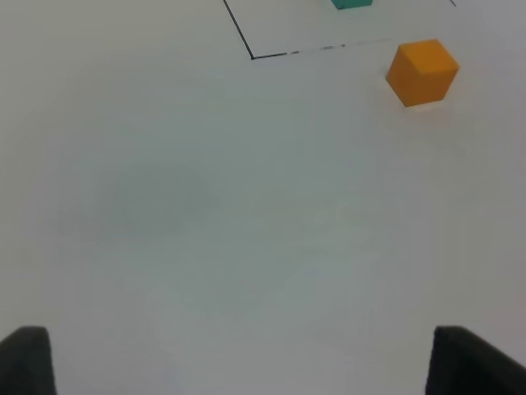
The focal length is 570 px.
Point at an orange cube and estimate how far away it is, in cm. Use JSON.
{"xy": [422, 71], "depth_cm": 47.2}
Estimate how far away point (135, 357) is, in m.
0.332
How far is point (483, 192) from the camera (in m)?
0.445
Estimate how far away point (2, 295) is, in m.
0.351
